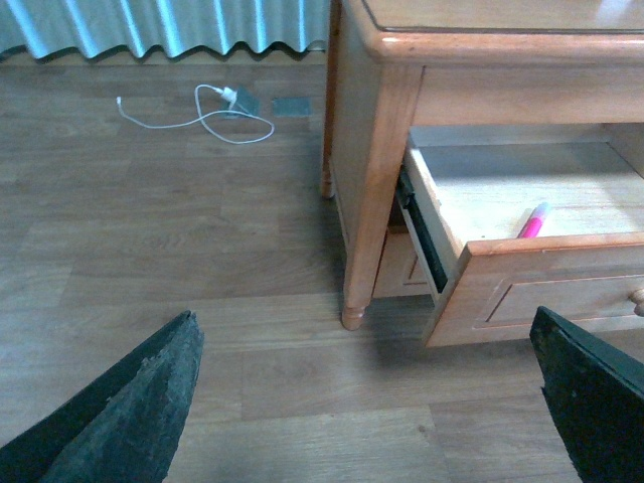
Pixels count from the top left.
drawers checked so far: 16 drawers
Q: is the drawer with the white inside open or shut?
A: it's pulled open.
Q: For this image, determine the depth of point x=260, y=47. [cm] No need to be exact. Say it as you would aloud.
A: One hundred thirty-nine centimetres
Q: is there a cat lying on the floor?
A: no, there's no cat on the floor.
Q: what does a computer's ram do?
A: it temporarily holds the data and programs the computer is using right now.
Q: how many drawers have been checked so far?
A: 16 drawers have been checked so far.
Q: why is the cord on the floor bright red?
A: the cord on the floor is actually white, not red.
